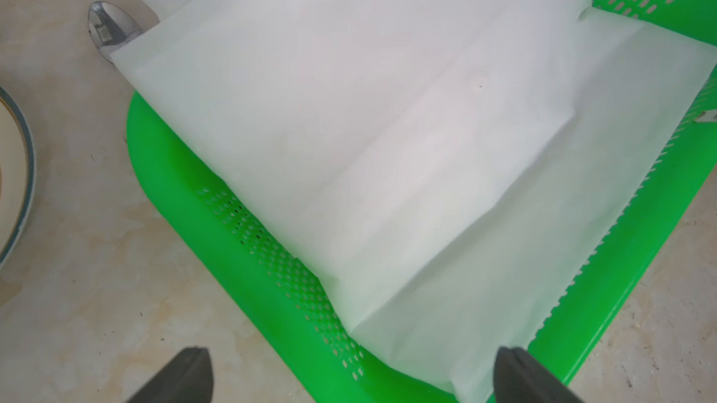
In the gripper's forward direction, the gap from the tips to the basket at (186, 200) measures 0.081 metres.
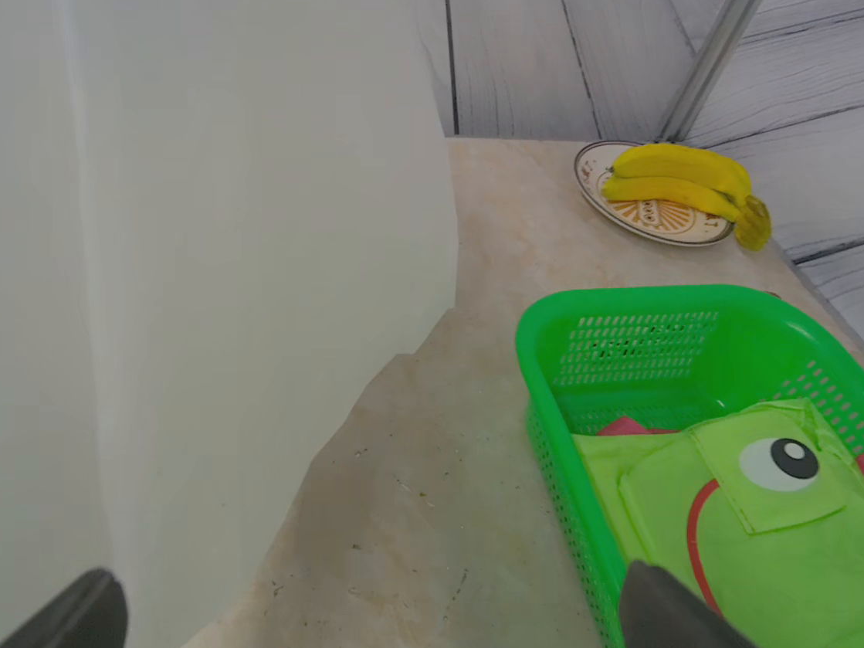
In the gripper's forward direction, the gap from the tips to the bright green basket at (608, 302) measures 0.291 metres.
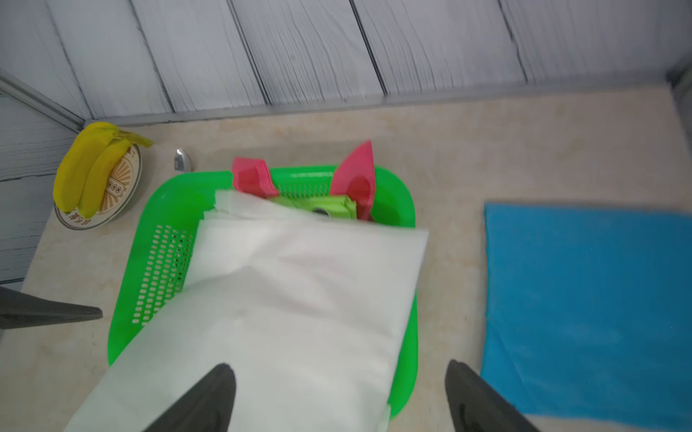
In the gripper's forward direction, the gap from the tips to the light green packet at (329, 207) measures 0.229 metres.
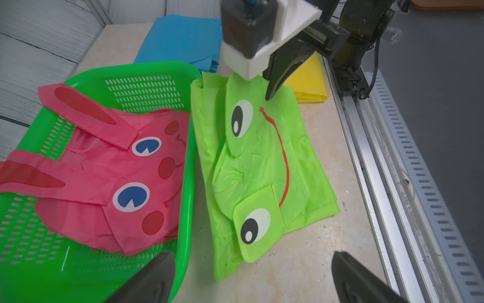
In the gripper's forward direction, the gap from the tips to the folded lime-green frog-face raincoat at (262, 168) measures 0.128 metres.
